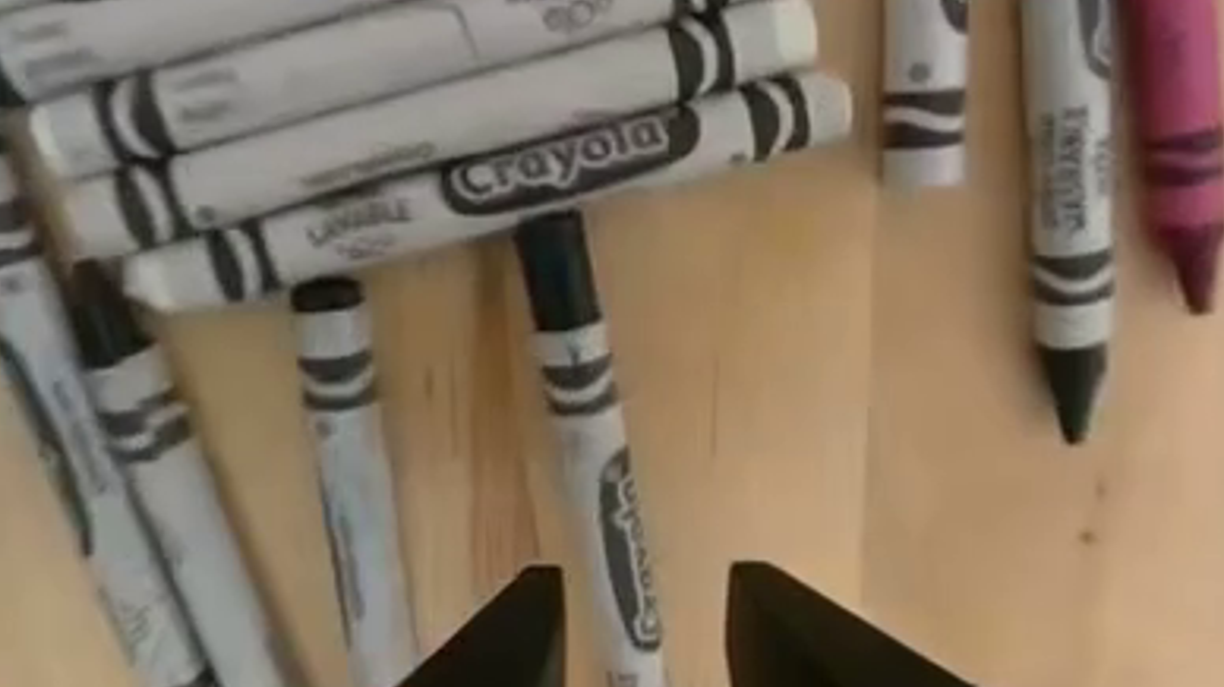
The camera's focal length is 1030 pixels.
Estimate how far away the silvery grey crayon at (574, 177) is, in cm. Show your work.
Actual size ≈ 8.1 cm
Endpoints: (127, 258), (848, 128)
Size in the image = √((848 − 127)² + (258 − 128)²) = 733 px
Distance from the camera = focal length × actual size / size in the image = 1030 × 8.1 / 733 = 11.4 cm
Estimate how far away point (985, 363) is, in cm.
13.4
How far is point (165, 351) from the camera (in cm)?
11.9
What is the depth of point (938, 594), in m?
0.145
